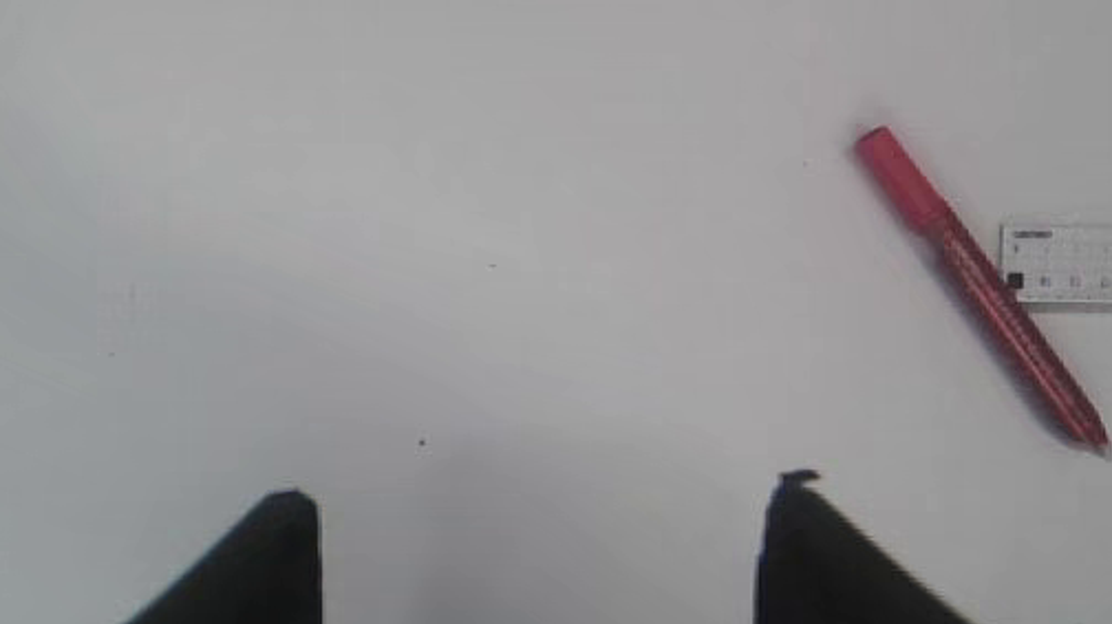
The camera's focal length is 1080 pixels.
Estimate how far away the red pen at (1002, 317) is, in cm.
36.1
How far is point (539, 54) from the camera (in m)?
0.33
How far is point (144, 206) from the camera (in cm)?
31.2
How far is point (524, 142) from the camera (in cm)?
33.1
